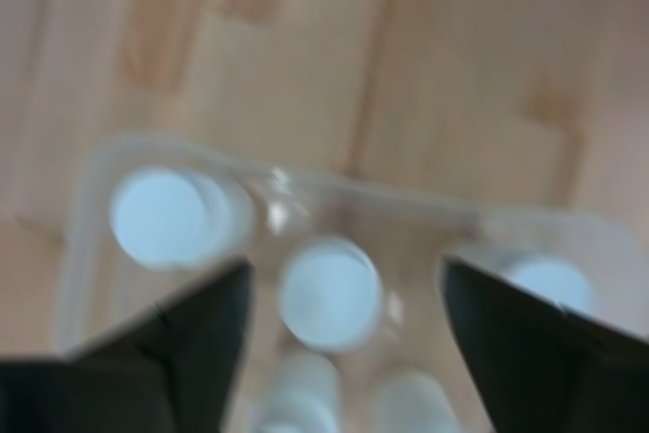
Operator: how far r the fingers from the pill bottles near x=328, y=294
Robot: Roughly 1.3 inches.
